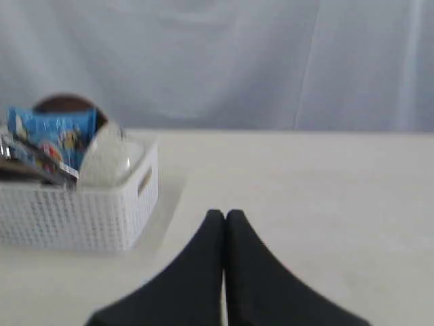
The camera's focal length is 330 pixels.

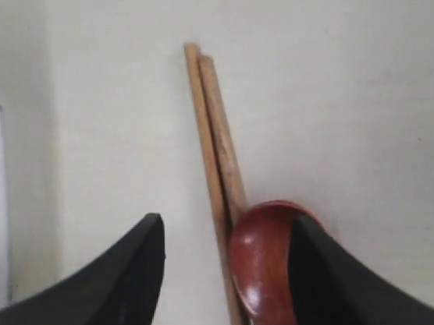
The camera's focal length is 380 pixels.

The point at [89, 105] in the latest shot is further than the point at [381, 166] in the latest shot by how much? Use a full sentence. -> Along the optical axis, the point at [89, 105] in the latest shot lies beyond the point at [381, 166] in the latest shot by 1.2 inches.
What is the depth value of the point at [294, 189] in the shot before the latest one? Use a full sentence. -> The point at [294, 189] in the shot before the latest one sits 20.0 inches from the camera.
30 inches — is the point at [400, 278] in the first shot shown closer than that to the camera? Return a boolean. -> True
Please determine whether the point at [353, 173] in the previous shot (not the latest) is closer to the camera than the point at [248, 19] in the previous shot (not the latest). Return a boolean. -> True
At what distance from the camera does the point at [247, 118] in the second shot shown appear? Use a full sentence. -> The camera depth at the point at [247, 118] in the second shot shown is 6.2 inches.
